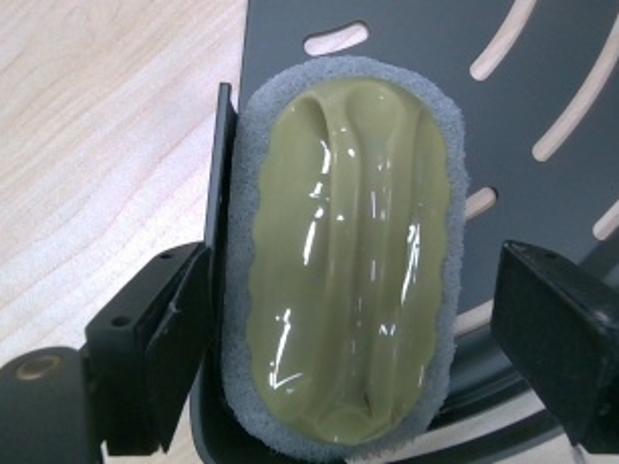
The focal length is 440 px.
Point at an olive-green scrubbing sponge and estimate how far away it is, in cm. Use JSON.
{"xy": [351, 251], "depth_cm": 12.6}
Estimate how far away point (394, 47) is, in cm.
16.8
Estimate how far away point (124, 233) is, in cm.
16.6
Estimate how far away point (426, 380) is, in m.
0.142
